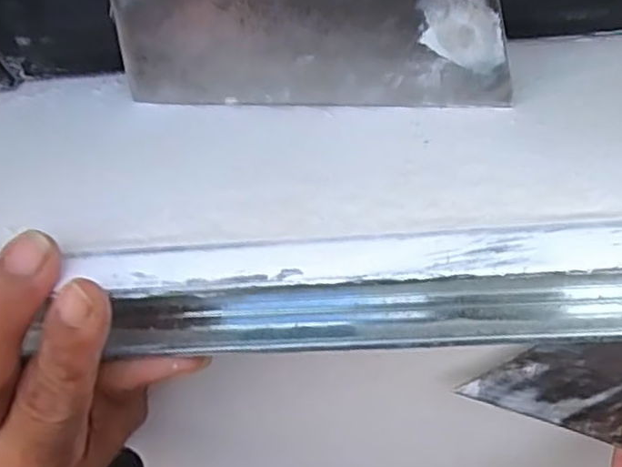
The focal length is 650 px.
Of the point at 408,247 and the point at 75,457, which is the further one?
the point at 75,457

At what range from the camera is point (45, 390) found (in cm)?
22.1

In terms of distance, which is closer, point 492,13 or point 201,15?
point 492,13

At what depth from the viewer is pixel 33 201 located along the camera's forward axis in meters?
0.247

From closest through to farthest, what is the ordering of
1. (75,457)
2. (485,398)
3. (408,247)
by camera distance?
(408,247)
(75,457)
(485,398)

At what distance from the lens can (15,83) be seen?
0.285 metres

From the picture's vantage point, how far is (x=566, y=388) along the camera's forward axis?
0.273 meters

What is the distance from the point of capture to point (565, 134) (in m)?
0.215

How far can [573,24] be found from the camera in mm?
236

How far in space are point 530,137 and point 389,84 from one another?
5.4cm

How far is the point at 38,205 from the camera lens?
245 millimetres

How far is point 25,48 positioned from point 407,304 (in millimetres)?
181

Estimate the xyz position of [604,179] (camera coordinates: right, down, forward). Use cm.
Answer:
(9.4, -1.7, 20.0)

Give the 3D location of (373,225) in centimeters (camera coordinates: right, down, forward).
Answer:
(2.0, -0.3, 20.9)

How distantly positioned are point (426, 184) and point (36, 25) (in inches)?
6.37

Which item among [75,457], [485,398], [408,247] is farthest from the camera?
[485,398]

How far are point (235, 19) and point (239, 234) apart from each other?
7.6cm

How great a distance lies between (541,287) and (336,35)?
11.5 cm

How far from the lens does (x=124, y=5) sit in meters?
0.236

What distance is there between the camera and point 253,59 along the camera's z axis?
0.786 feet

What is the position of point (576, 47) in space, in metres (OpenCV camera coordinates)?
(0.101, -0.071, 0.238)

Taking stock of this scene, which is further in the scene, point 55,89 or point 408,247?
point 55,89
